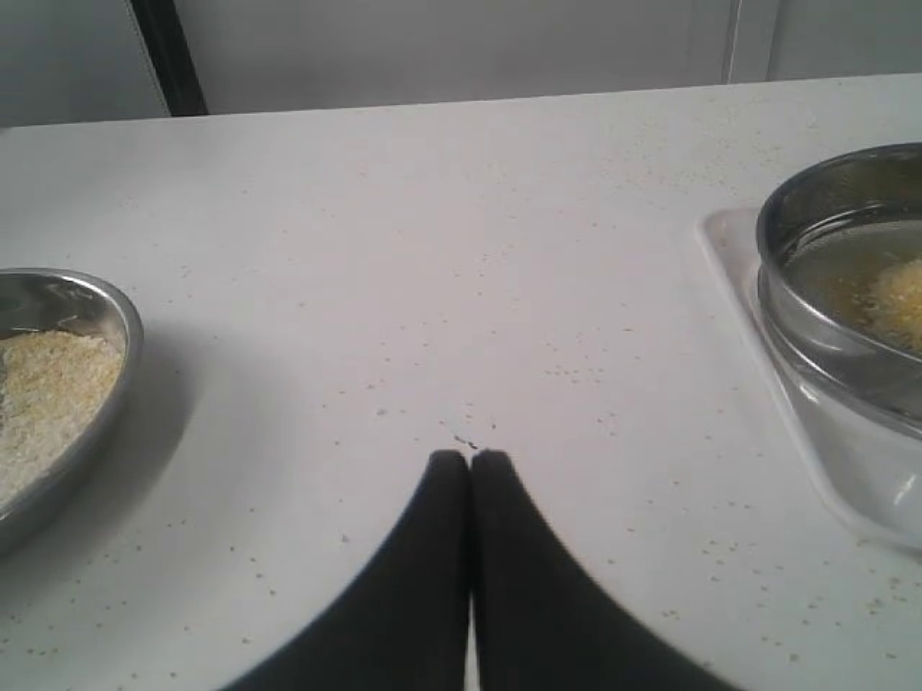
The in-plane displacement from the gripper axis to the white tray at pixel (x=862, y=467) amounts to 6.9 inches to the right and 4.0 inches down.
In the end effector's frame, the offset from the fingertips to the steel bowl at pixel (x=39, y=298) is 9.9 inches to the left, 2.7 inches down and 11.9 inches forward.
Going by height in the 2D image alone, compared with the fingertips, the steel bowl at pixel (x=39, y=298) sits higher.
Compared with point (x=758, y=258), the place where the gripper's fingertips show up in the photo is lower.
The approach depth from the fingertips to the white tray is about 6.7 inches.
